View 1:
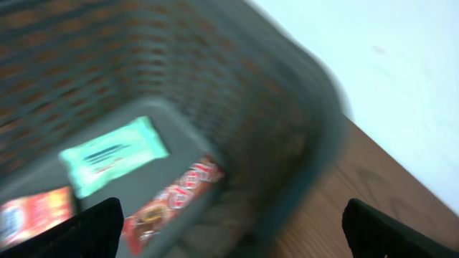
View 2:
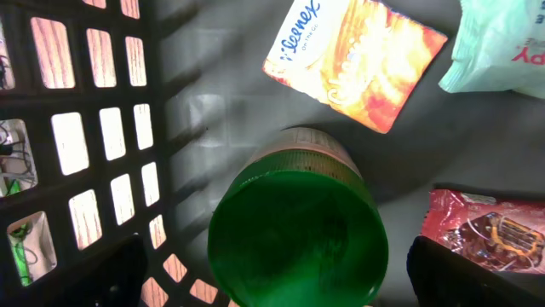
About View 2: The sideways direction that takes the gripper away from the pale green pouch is left.
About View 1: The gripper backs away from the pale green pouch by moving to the right.
